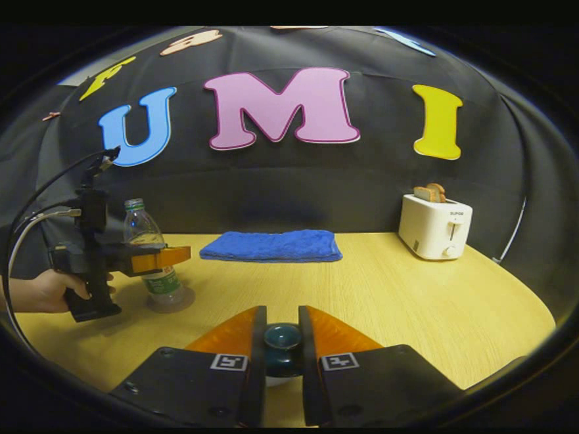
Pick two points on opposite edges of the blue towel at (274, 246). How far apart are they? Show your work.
True span ≈ 35.2 cm
Endpoints: (207, 246), (336, 246)
Span in pixels = 336 - 207 = 129 px
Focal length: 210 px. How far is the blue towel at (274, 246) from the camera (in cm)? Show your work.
Distance from the camera = focal length · true span / span in pixels = 210 · 35.2 / 129 = 57.3 cm
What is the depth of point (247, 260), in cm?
51.3
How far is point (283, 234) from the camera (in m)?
0.631
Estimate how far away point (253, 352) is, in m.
0.080
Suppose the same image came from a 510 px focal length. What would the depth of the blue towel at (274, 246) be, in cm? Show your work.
Distance from the camera = focal length · true span / span in pixels = 510 · 35.2 / 129 = 139.2 cm
